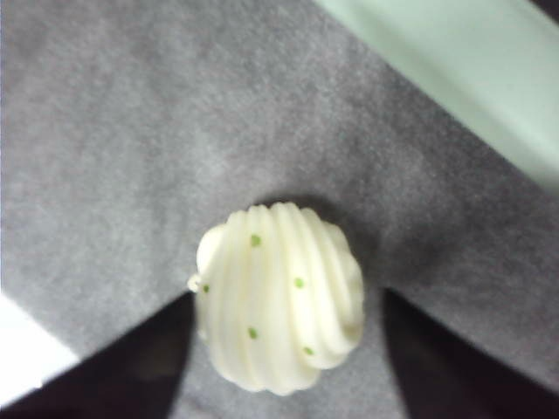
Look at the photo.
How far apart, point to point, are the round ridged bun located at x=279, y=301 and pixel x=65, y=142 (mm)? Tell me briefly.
Around 96 mm, point to point.

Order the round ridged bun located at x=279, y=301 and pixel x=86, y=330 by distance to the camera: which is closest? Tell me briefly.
Looks like the round ridged bun located at x=279, y=301.

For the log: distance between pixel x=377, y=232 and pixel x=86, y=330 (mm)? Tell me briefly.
approx 112 mm

